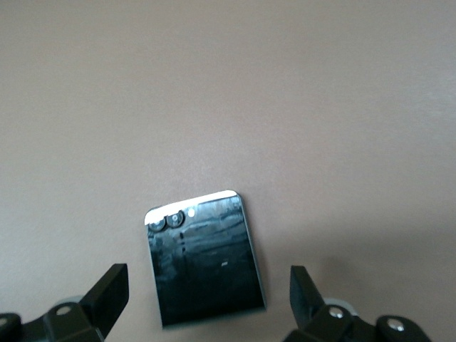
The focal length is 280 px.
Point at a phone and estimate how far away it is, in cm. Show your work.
Position in the image: (206, 274)
Opposite edges: (192, 198), (214, 316)
Span in the image = √((214 − 192)² + (316 − 198)²) = 120 px
True span ≈ 8.4 cm
Depth = focal length × true span ÷ span in the image = 280 × 8.4 ÷ 120 = 19.6 cm
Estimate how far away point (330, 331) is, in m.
0.10
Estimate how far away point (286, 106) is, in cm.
21.6
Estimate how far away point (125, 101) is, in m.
0.24
